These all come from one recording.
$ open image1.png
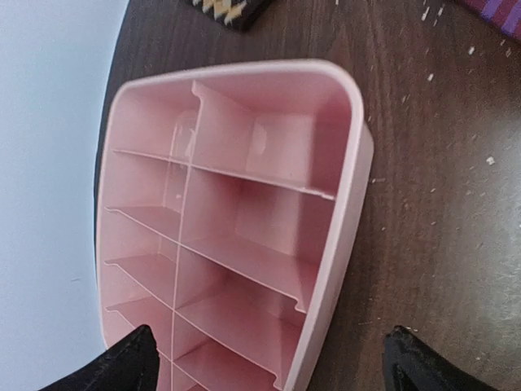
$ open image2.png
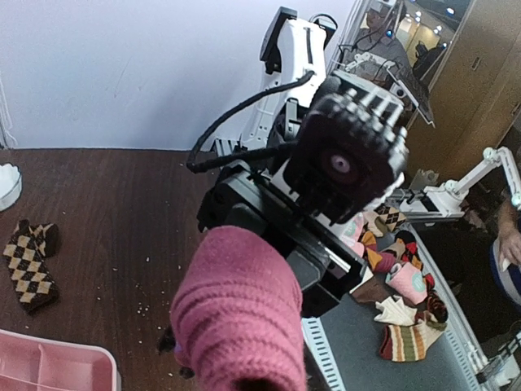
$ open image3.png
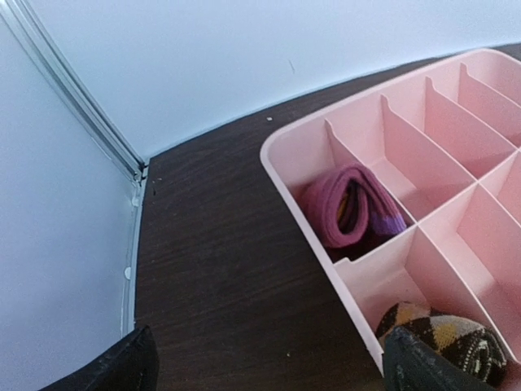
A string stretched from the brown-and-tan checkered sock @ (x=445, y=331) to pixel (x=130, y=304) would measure 0.286 meters.
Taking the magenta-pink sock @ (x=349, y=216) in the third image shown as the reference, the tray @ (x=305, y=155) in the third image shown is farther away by 0.077 meters.
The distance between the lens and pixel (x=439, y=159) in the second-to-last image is 2.189 meters.
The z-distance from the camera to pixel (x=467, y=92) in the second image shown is 1.944 meters.
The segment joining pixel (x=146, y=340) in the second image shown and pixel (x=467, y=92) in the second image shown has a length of 2.869 meters.
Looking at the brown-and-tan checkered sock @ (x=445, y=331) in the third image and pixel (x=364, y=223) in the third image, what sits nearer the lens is the brown-and-tan checkered sock @ (x=445, y=331) in the third image.
